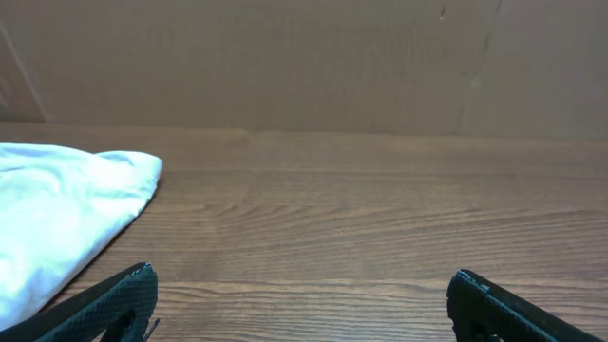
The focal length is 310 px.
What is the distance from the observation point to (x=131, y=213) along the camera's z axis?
1.167ft

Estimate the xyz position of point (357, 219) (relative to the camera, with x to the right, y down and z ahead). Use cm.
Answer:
(6.5, 6.0, 38.5)

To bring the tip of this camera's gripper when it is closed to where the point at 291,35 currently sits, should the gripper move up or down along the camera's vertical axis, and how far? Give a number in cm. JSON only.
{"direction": "up", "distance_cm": 26.2}

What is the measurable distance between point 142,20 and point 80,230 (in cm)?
35.9

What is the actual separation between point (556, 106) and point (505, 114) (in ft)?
0.339

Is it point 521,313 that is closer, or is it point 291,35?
point 521,313

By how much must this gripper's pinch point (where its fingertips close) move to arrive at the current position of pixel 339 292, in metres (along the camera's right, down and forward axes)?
(0.033, 0.080, 0.195)

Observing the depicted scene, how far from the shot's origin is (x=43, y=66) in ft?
1.711

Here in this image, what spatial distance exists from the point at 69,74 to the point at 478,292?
67.1 centimetres

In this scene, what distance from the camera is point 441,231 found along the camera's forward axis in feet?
1.227

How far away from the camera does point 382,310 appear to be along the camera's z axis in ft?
0.904

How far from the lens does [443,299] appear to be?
0.289m

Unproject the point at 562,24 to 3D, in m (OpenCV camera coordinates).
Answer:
(0.452, -0.259, 0.536)

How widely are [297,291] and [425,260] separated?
0.472ft

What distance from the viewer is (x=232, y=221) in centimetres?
36.8

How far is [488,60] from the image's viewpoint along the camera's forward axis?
1.838 feet

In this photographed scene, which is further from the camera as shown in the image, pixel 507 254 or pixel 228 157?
pixel 228 157

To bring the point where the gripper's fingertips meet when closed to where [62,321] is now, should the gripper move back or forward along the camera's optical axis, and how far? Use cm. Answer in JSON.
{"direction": "back", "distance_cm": 3.6}

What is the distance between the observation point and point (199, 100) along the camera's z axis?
0.567 meters

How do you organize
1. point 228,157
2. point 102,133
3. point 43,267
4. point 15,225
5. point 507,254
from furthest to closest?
point 102,133
point 228,157
point 507,254
point 15,225
point 43,267

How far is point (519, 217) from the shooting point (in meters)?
0.408

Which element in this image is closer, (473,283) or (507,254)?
(473,283)

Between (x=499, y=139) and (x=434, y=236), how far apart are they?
39.5 centimetres

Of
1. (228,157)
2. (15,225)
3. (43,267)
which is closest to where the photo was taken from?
(43,267)

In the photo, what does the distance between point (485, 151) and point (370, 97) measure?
241 mm

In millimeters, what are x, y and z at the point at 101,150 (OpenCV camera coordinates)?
(-334, -35, 501)

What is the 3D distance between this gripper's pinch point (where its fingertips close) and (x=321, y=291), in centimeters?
21.1
